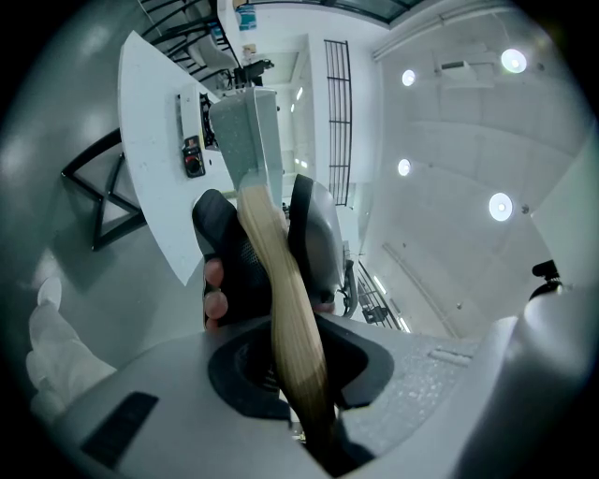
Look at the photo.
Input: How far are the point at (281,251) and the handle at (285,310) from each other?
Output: roughly 0.1 feet
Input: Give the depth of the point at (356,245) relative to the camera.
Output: roughly 11.0 feet
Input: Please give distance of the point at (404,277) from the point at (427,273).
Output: roughly 3.3 feet
